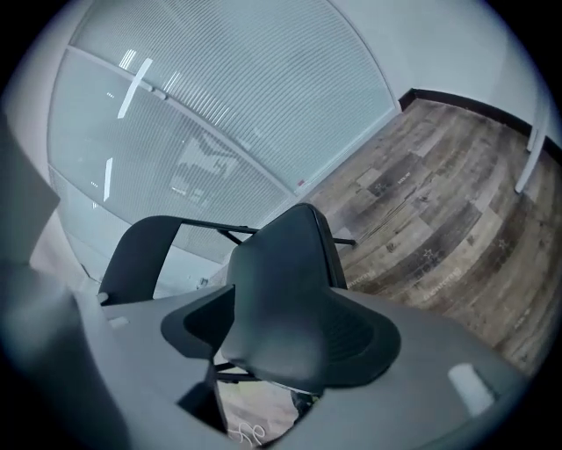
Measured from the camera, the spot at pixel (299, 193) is 102.2 cm away.
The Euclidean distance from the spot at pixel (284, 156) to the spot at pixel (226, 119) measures 42.8 cm.
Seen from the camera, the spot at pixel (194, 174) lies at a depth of 77.8 cm.
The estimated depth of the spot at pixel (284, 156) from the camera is 82.7 cm.
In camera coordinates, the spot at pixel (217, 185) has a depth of 86.3 cm.
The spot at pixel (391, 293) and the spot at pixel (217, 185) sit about 113.3 cm from each other.
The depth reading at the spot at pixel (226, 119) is 61.4 cm.
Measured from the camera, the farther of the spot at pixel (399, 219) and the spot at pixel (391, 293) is the spot at pixel (399, 219).
